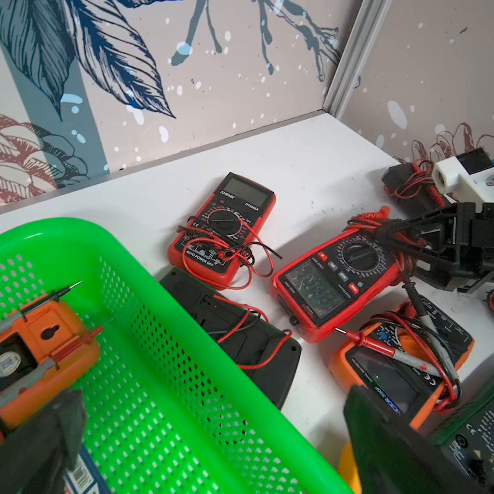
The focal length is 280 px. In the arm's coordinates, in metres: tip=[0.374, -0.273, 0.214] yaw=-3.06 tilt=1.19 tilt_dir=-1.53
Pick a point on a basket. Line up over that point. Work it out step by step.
Basket: at (185, 429)
Going straight down, the gripper lands at: (193, 460)
Error right in the picture: about -0.008 m
Error up in the picture: about 0.021 m
Picture right, in the arm's axes = (cos(yaw), sin(yaw)) = (cos(-3.06), sin(-3.06)) = (-0.997, -0.082)
Picture up, in the arm's axes = (-sin(yaw), cos(yaw)) = (0.082, -0.997)
Move = error right * picture right + error up * picture up = -0.008 * (-0.997, -0.082) + 0.021 * (0.082, -0.997) = (0.010, -0.020) m
Goal = tip + move = (0.374, -0.273) + (0.010, -0.020) = (0.384, -0.293) m
Distance to move = sqrt(0.010^2 + (-0.020)^2) = 0.022 m
Lined up before moving (within 0.02 m)? 0.022 >= 0.02, so no
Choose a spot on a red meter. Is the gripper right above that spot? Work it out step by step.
Red meter: at (229, 218)
Going straight down, the gripper lands at: (193, 460)
Error right in the picture: about 0.035 m
Error up in the picture: about 0.245 m
Picture right, in the arm's axes = (cos(yaw), sin(yaw)) = (cos(-3.06), sin(-3.06)) = (-0.997, -0.082)
Picture up, in the arm's axes = (-sin(yaw), cos(yaw)) = (0.082, -0.997)
Move = error right * picture right + error up * picture up = 0.035 * (-0.997, -0.082) + 0.245 * (0.082, -0.997) = (-0.015, -0.247) m
Goal = tip + move = (0.374, -0.273) + (-0.015, -0.247) = (0.359, -0.520) m
Distance to move = sqrt((-0.015)^2 + (-0.247)^2) = 0.247 m
Lined up (within 0.02 m)? 0.247 >= 0.02, so no
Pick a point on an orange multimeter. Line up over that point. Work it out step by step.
Orange multimeter: at (411, 390)
Going straight down, the gripper lands at: (193, 460)
Error right in the picture: about 0.199 m
Error up in the picture: about 0.048 m
Picture right, in the arm's axes = (cos(yaw), sin(yaw)) = (cos(-3.06), sin(-3.06)) = (-0.997, -0.082)
Picture up, in the arm's axes = (-sin(yaw), cos(yaw)) = (0.082, -0.997)
Move = error right * picture right + error up * picture up = 0.199 * (-0.997, -0.082) + 0.048 * (0.082, -0.997) = (-0.194, -0.064) m
Goal = tip + move = (0.374, -0.273) + (-0.194, -0.064) = (0.180, -0.337) m
Distance to move = sqrt((-0.194)^2 + (-0.064)^2) = 0.204 m
Lined up before moving (within 0.02 m)? 0.204 >= 0.02, so no
